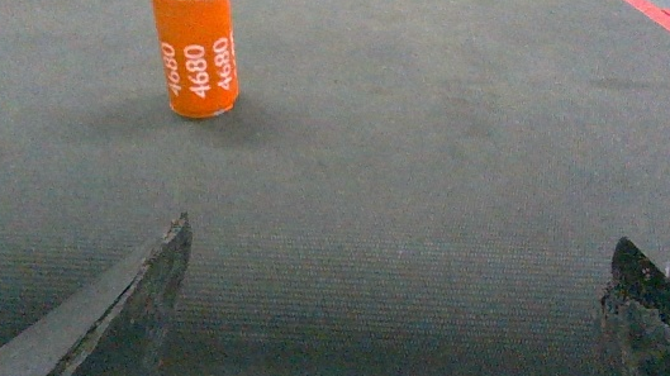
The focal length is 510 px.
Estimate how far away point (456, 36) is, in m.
0.467
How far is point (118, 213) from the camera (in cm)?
25.4
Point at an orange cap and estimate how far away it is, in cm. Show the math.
Pixel: (195, 43)
Edge pixels: (161, 52), (233, 39)
Apparent span = sqrt((233 - 161)**2 + (52 - 39)**2) = 73 px
Physical span ~ 4.4 cm
Distance from the camera = focal length * physical span / apparent span = 510 * 4.4 / 73 = 30.7 cm
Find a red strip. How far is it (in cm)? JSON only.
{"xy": [642, 3], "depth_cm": 58.2}
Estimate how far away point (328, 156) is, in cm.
29.6
